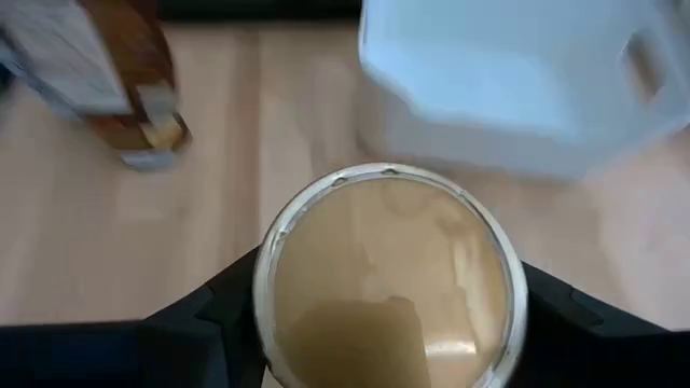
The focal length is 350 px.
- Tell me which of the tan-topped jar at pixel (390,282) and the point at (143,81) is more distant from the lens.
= point at (143,81)
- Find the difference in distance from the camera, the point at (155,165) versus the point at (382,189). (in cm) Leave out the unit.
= 15.6
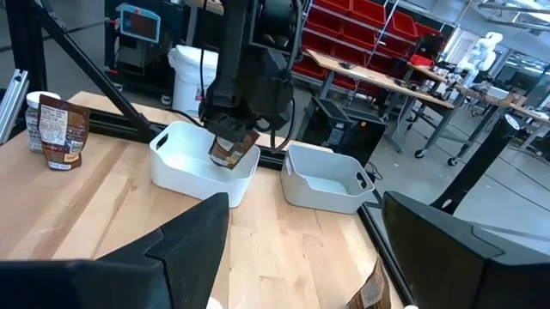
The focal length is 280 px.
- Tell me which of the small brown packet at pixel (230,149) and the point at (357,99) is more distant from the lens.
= point at (357,99)
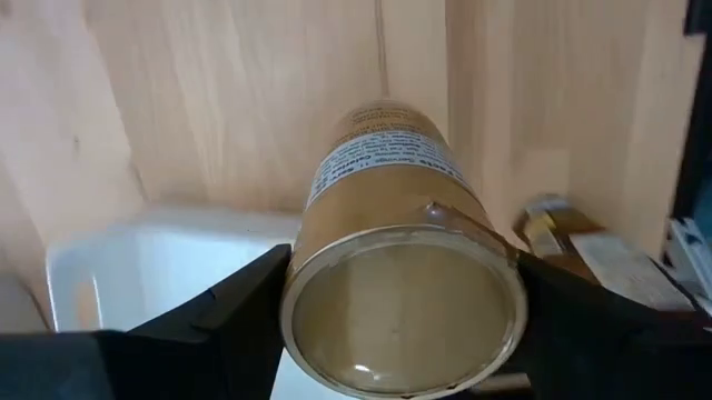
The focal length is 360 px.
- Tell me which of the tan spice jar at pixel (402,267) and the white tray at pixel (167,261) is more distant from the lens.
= white tray
